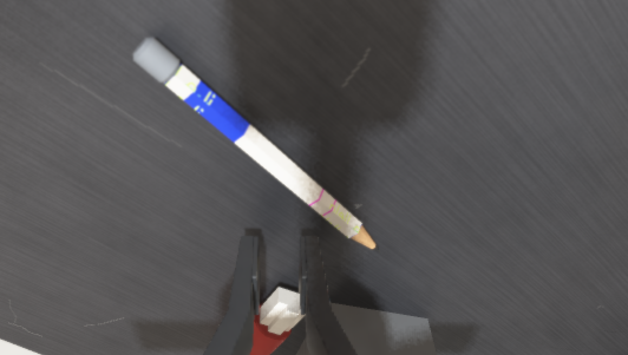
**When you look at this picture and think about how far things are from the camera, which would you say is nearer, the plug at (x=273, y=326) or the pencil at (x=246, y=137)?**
Out of the plug at (x=273, y=326) and the pencil at (x=246, y=137), closest to the camera is the pencil.

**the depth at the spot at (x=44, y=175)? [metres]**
The camera is separated from the spot at (x=44, y=175) by 0.132 metres.

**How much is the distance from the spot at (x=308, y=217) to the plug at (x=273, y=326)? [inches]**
In the real scene, the spot at (x=308, y=217) and the plug at (x=273, y=326) are separated by 1.8 inches, point to point.

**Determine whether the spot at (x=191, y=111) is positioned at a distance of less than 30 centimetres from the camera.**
Yes

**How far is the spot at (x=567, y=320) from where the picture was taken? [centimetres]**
The estimated depth of the spot at (x=567, y=320) from the camera is 19.1 centimetres.

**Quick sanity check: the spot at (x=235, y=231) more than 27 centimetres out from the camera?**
No

